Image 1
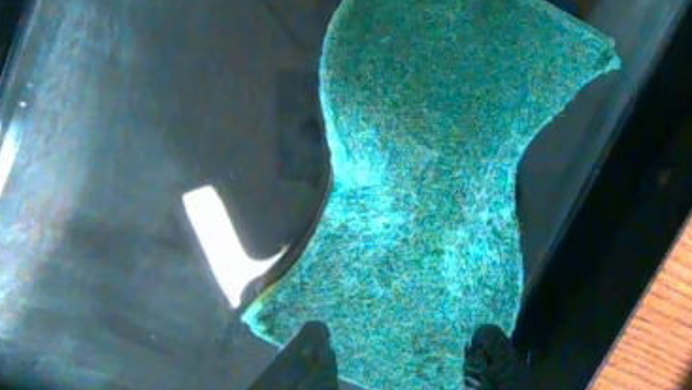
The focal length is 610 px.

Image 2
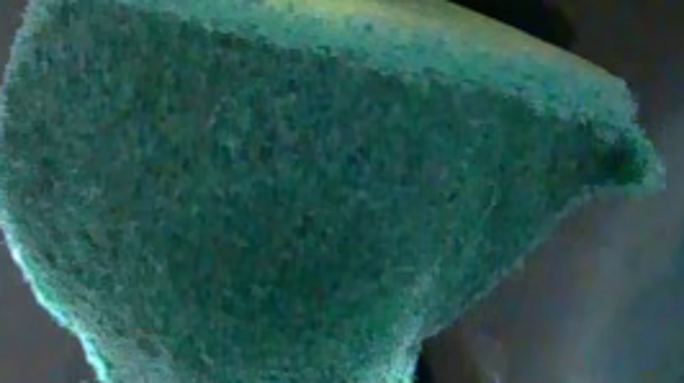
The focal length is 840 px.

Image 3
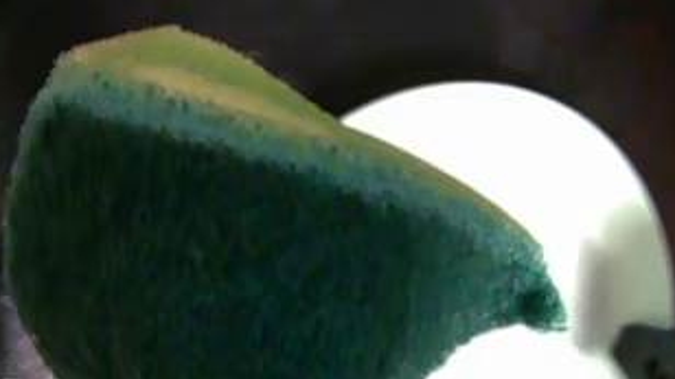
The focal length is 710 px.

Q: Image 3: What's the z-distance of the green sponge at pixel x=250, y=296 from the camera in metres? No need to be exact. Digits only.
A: 0.08
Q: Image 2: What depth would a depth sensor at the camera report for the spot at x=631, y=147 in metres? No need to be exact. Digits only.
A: 0.09
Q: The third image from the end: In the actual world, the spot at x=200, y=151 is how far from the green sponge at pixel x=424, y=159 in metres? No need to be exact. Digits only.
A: 0.07
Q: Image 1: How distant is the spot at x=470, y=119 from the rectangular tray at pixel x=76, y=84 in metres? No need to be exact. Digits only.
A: 0.11
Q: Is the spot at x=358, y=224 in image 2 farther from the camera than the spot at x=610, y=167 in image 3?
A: no
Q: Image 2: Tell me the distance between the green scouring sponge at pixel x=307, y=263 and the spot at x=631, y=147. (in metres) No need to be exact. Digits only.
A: 0.03
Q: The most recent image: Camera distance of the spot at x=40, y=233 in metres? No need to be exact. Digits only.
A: 0.08
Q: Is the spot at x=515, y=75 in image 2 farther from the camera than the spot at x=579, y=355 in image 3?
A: no
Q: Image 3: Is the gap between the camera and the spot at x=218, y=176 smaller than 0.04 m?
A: no
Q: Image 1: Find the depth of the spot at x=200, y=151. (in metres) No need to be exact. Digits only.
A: 0.19
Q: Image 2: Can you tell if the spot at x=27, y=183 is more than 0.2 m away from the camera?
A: no
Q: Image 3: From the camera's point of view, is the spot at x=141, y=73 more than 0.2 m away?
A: no
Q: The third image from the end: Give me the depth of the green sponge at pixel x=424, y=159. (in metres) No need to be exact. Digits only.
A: 0.16
